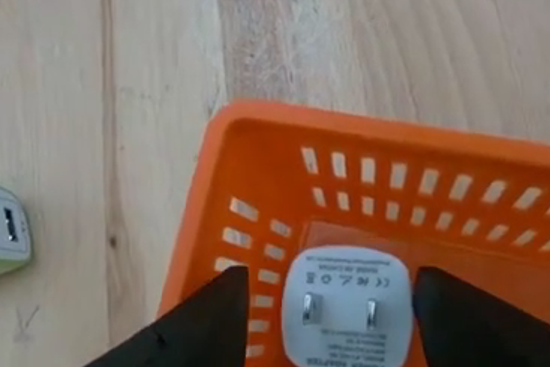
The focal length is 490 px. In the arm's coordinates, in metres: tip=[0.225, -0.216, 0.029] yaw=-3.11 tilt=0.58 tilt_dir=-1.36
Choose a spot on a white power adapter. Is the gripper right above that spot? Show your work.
White power adapter: pixel (346, 297)
Going straight down, the gripper lands at: (330, 283)
Gap right in the image ≈ 0.004 m
Gap up in the image ≈ -0.003 m
Image right, in the arm's axes = (cos(yaw), sin(yaw)) = (cos(-3.11), sin(-3.11)) = (-1.000, -0.032)
Image up, in the arm's axes = (-sin(yaw), cos(yaw)) = (0.032, -1.000)
Move = gap right × image right + gap up × image up = 0.004 × (-1.000, -0.032) + (-0.003) × (0.032, -1.000) = (-0.004, 0.003) m
New position = tip + move = (0.225, -0.216) + (-0.004, 0.003) = (0.221, -0.213) m
Length of the move = √((-0.004)² + 0.003²) = 0.005 m
Lined up (within 0.02 m)? 0.005 < 0.02, so yes
